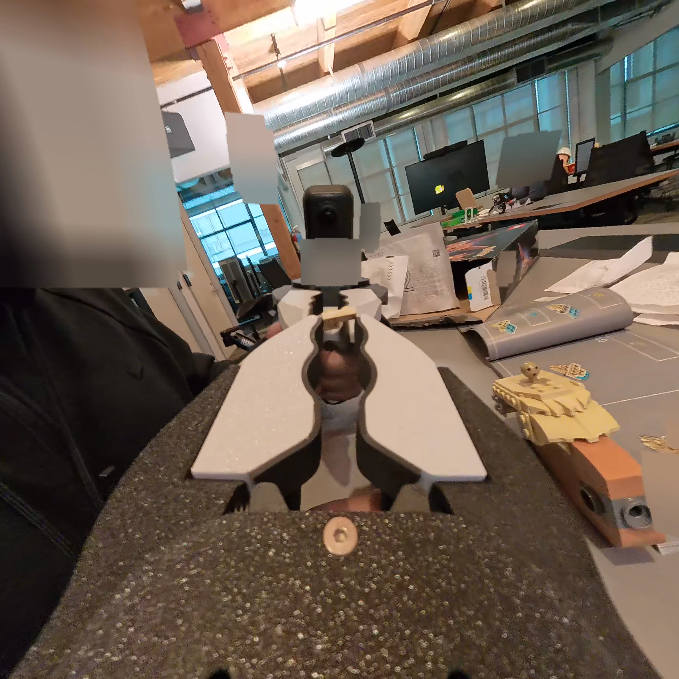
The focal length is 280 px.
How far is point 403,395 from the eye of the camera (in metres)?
0.084

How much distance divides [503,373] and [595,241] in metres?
0.514

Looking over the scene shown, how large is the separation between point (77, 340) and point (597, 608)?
0.331 metres

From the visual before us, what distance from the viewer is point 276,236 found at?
3.029 m

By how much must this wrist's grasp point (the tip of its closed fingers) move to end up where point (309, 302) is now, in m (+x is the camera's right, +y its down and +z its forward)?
(-0.020, -0.016, 0.050)

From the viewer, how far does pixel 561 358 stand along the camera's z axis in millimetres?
266

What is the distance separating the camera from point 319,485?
0.749 feet

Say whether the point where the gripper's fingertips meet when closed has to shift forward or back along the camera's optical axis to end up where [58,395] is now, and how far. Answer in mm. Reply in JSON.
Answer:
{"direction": "forward", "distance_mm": 66}

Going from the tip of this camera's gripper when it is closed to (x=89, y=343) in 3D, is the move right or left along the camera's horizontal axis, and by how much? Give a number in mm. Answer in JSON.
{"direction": "left", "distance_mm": 220}

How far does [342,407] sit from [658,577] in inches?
9.50

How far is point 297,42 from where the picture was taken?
336.7cm

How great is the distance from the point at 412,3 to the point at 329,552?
16.768ft

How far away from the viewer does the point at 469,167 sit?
4922 mm

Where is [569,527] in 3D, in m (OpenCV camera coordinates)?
(0.045, 0.036, 0.055)

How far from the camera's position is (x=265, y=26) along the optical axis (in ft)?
8.981

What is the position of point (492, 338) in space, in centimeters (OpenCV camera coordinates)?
(15.6, -0.1, 29.0)

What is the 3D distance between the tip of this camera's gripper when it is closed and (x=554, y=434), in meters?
0.123

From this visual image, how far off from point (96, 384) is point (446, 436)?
0.282 m

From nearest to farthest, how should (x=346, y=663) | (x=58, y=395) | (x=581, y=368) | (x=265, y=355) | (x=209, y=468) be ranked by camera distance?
(x=346, y=663) < (x=209, y=468) < (x=265, y=355) < (x=58, y=395) < (x=581, y=368)

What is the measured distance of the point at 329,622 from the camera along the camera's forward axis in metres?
0.041

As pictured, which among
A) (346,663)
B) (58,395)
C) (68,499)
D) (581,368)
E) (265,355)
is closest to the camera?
(346,663)

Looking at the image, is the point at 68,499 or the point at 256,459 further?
the point at 68,499

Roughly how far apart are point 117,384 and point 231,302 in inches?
185.87

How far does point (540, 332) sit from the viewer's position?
0.917 ft

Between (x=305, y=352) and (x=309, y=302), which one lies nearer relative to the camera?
(x=305, y=352)

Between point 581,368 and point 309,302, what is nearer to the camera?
point 309,302

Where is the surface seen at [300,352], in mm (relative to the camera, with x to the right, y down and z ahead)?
(-14, 5, 101)
